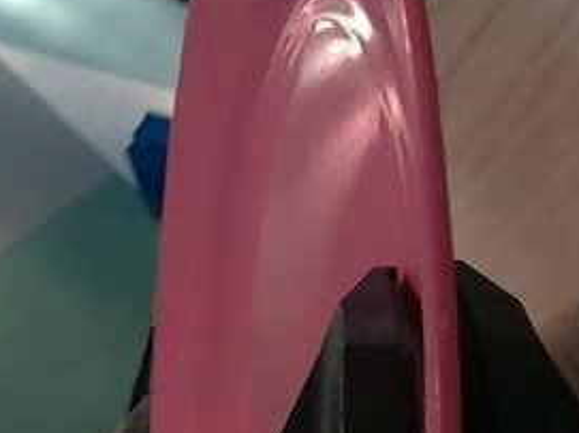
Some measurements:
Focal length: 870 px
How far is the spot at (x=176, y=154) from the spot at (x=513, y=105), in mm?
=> 254
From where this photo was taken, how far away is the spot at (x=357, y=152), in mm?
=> 155
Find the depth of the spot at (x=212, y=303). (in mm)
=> 229
